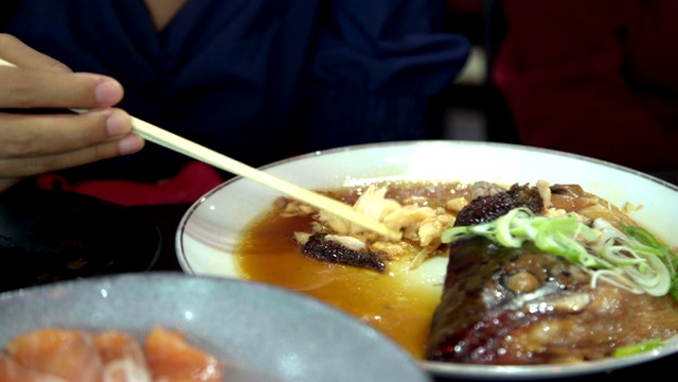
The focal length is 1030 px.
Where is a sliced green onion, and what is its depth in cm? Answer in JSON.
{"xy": [637, 348], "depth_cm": 51.5}
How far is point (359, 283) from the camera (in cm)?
60.9
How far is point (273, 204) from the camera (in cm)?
70.6
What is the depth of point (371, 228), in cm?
66.1
